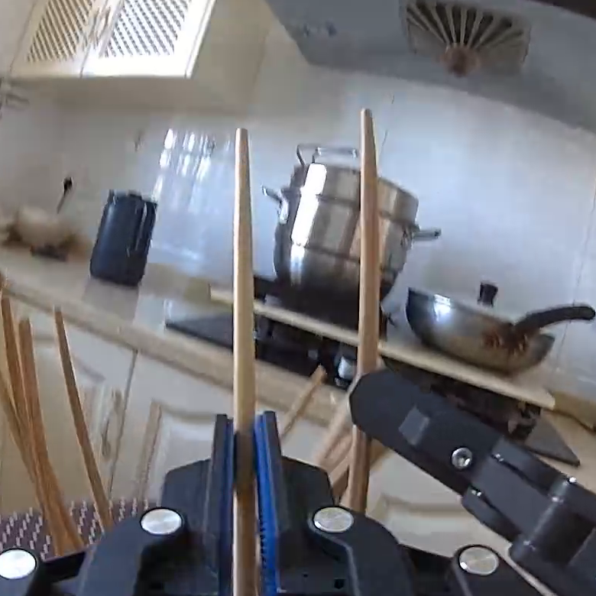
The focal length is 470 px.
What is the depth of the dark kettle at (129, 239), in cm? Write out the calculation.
Physical size ≈ 14.0 cm
Edge pixels: (97, 232), (150, 244)
Size in pixels = √((150 − 97)² + (244 − 232)²) = 54 px
Depth = focal length × physical size ÷ size in pixels = 470 × 14.0 ÷ 54 = 121.9 cm
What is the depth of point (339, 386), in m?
0.740
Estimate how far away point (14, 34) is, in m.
1.282
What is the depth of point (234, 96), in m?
1.254
